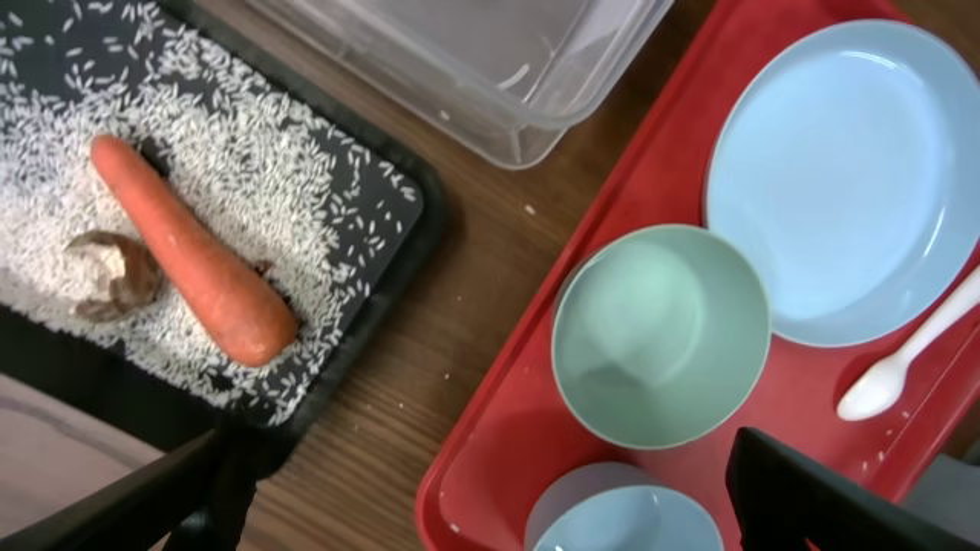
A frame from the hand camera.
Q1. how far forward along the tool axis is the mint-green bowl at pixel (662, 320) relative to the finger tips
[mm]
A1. Estimated 185 millimeters.

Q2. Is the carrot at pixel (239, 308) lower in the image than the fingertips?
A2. No.

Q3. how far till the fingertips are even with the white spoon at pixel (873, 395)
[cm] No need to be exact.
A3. It's 19 centimeters.

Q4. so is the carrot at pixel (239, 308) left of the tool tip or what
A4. Yes

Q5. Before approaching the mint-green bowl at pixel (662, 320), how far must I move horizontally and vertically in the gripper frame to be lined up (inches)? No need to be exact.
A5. Shift 4 inches to the right and 3 inches down.

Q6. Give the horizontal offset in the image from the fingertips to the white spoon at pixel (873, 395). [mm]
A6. 254 millimeters to the right, more or less.

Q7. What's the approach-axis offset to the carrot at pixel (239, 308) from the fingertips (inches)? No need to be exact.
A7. 5 inches in the pointing direction.

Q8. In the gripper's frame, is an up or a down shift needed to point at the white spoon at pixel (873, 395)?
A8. For pointing at the white spoon at pixel (873, 395), the required vertical shift in gripper coordinates is down.

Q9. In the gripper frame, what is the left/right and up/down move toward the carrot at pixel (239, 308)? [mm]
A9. The alignment correction needed for the carrot at pixel (239, 308) in the gripper's frame is 117 millimeters to the left and 43 millimeters down.

